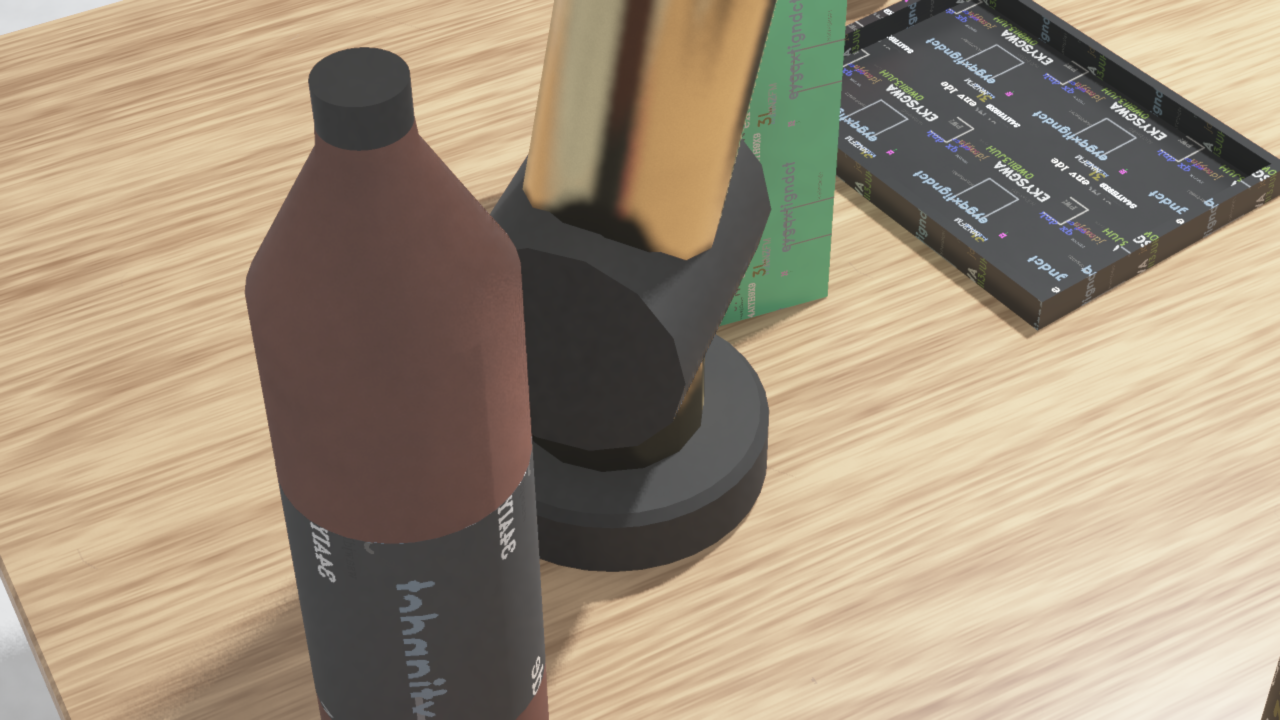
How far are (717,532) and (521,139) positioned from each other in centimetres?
29.9

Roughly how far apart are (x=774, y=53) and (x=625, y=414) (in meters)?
0.179

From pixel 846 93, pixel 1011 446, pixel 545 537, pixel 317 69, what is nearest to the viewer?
pixel 317 69

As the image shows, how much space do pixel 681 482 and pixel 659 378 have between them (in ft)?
0.269

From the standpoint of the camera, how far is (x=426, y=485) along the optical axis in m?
0.700

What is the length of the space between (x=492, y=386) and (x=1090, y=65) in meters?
0.572

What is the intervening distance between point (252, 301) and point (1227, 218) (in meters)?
0.565

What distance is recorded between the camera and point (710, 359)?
3.129ft

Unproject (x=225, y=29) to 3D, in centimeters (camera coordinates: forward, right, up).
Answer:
(120.2, -22.9, 18.2)

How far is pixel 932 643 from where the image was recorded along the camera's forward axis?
0.881 metres

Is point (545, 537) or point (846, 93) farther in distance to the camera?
point (846, 93)

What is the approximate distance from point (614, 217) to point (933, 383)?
0.794ft

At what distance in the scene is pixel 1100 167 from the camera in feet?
3.610

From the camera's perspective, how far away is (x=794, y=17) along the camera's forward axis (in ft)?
3.003

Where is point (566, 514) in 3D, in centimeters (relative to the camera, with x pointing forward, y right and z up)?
(89.0, -3.0, -6.3)

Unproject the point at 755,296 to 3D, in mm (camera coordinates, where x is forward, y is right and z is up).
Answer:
(1016, 54, 30)

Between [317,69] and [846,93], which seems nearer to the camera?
[317,69]

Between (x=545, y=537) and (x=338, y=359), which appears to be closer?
(x=338, y=359)

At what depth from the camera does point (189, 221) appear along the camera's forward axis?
1.081 m

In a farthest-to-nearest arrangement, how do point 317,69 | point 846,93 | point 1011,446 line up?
point 846,93 → point 1011,446 → point 317,69

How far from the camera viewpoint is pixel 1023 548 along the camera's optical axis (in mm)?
918

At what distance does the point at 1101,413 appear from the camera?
38.45 inches

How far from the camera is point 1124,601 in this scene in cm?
89.7
